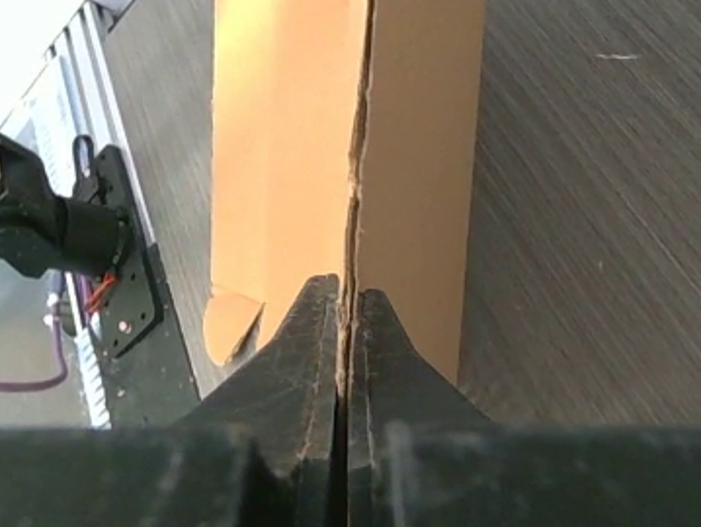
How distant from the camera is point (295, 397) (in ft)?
0.293

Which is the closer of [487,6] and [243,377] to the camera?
[243,377]

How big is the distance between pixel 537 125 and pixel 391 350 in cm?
34.9

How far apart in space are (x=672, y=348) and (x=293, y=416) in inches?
12.63

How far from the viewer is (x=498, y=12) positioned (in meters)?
0.459

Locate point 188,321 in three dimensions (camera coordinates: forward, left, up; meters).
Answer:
(0.604, 0.126, -0.044)

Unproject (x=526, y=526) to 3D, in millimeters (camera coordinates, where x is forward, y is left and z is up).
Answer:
(33, -7, -11)

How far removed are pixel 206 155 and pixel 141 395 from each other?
199mm

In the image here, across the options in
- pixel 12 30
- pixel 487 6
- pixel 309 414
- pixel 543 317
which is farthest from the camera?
pixel 12 30

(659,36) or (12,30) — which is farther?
(12,30)

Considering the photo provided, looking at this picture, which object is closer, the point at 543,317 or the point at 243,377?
the point at 243,377

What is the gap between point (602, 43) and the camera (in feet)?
1.345

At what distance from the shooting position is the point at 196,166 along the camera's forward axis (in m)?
0.632

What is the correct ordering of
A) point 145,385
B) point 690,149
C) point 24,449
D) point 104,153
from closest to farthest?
point 24,449, point 690,149, point 145,385, point 104,153

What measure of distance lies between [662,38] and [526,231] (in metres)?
0.124

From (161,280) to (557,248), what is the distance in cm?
34.8

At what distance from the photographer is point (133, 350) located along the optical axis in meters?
0.636

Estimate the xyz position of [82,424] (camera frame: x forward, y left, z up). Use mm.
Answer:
(667, 229, -137)

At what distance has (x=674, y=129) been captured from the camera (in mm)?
377

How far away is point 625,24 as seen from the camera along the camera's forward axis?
403 mm

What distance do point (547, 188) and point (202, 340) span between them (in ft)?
0.967

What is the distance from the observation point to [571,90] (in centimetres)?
41.8

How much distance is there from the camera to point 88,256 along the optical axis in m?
0.636
